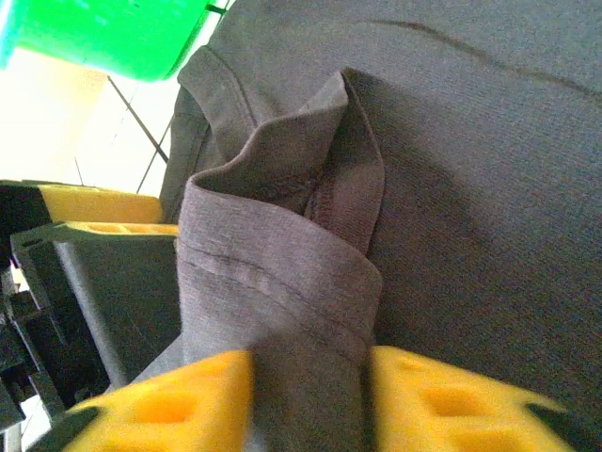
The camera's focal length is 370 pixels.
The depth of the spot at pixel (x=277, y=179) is 4.6 inches.
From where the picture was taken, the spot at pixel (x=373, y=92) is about 5.3 inches away.
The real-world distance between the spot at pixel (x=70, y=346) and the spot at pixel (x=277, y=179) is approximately 3.5 inches.
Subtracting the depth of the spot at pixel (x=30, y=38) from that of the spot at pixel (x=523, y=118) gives -4.0 inches.
